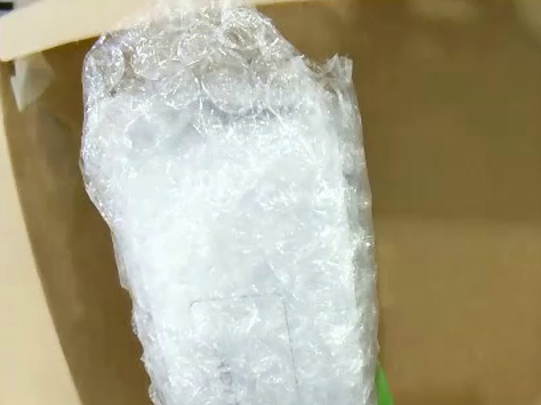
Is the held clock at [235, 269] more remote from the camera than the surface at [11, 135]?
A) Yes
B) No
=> B
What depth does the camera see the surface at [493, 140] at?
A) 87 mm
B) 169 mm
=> B
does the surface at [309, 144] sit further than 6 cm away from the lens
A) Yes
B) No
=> A
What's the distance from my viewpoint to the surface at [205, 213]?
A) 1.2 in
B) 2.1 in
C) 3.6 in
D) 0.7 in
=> C
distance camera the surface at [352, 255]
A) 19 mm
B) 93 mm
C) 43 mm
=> B
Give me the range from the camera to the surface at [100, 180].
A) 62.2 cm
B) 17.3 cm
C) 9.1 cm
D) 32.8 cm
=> C
